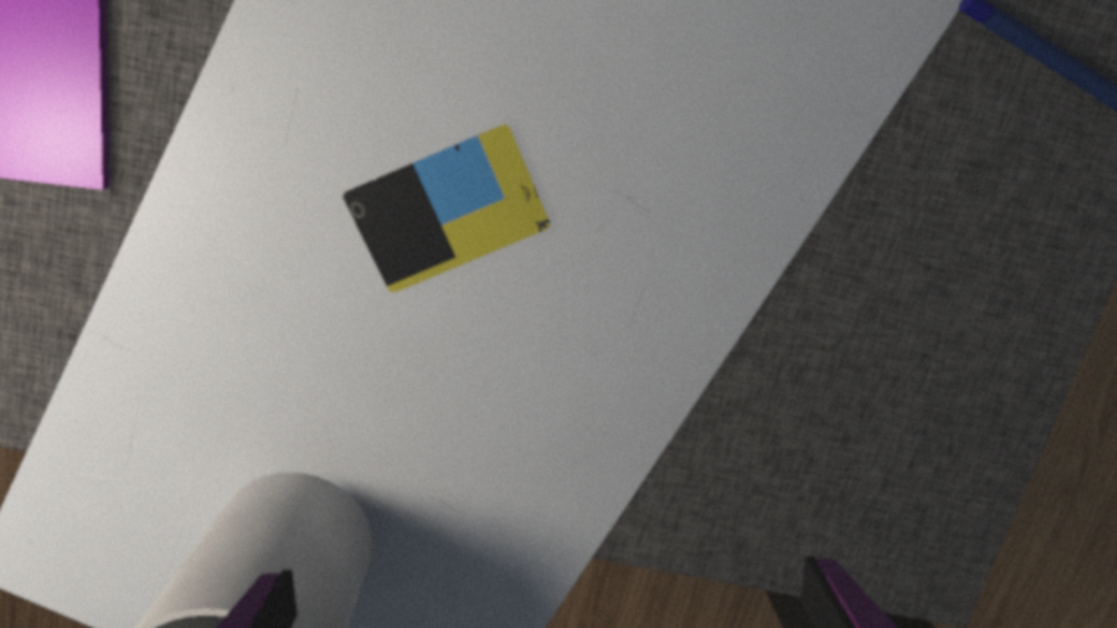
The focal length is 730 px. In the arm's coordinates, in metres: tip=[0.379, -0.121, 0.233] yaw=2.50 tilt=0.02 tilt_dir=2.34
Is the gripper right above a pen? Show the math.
Pen: pixel (1063, 63)
Spot straight below the gripper: (534, 261)
Gap right in the image ~ 0.246 m
Gap up in the image ~ 0.090 m
Image right, in the arm's axes = (cos(yaw), sin(yaw)) = (cos(2.50), sin(2.50)) = (-0.801, 0.598)
Image up, in the arm's axes = (-sin(yaw), cos(yaw)) = (-0.598, -0.801)
Move = gap right * image right + gap up * image up = 0.246 * (-0.801, 0.598) + 0.090 * (-0.598, -0.801) = (-0.251, 0.075) m
Goal = tip + move = (0.379, -0.121) + (-0.251, 0.075) = (0.128, -0.046) m
Distance to move = sqrt((-0.251)**2 + 0.075**2) = 0.262 m
Lined up (within 0.02 m)? 0.262 >= 0.02, so no
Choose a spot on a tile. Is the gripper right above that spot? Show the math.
Tile: pixel (8, 60)
Spot straight below the gripper: (534, 261)
Gap right in the image ~ -0.229 m
Gap up in the image ~ 0.099 m
Image right, in the arm's axes = (cos(yaw), sin(yaw)) = (cos(2.50), sin(2.50)) = (-0.801, 0.598)
Image up, in the arm's axes = (-sin(yaw), cos(yaw)) = (-0.598, -0.801)
Move = gap right * image right + gap up * image up = -0.229 * (-0.801, 0.598) + 0.099 * (-0.598, -0.801) = (0.124, -0.216) m
Goal = tip + move = (0.379, -0.121) + (0.124, -0.216) = (0.503, -0.337) m
Distance to move = sqrt(0.124**2 + (-0.216)**2) = 0.249 m
Lined up (within 0.02 m)? 0.249 >= 0.02, so no
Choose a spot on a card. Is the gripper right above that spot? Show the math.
Card: pixel (446, 209)
Spot straight below the gripper: (534, 261)
Gap right in the image ~ -0.042 m
Gap up in the image ~ 0.027 m
Image right, in the arm's axes = (cos(yaw), sin(yaw)) = (cos(2.50), sin(2.50)) = (-0.801, 0.598)
Image up, in the arm's axes = (-sin(yaw), cos(yaw)) = (-0.598, -0.801)
Move = gap right * image right + gap up * image up = -0.042 * (-0.801, 0.598) + 0.027 * (-0.598, -0.801) = (0.017, -0.047) m
Goal = tip + move = (0.379, -0.121) + (0.017, -0.047) = (0.396, -0.168) m
Distance to move = sqrt(0.017**2 + (-0.047)**2) = 0.050 m
Lined up (within 0.02 m)? 0.050 >= 0.02, so no
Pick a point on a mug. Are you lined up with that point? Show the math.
Mug: pixel (218, 576)
Spot straight below the gripper: (534, 261)
Gap right in the image ~ -0.133 m
Gap up in the image ~ -0.108 m
Image right, in the arm's axes = (cos(yaw), sin(yaw)) = (cos(2.50), sin(2.50)) = (-0.801, 0.598)
Image up, in the arm's axes = (-sin(yaw), cos(yaw)) = (-0.598, -0.801)
Move = gap right * image right + gap up * image up = -0.133 * (-0.801, 0.598) + (-0.108) * (-0.598, -0.801) = (0.171, 0.007) m
Goal = tip + move = (0.379, -0.121) + (0.171, 0.007) = (0.550, -0.114) m
Distance to move = sqrt(0.171**2 + 0.007**2) = 0.171 m
Lined up (within 0.02 m)? 0.171 >= 0.02, so no
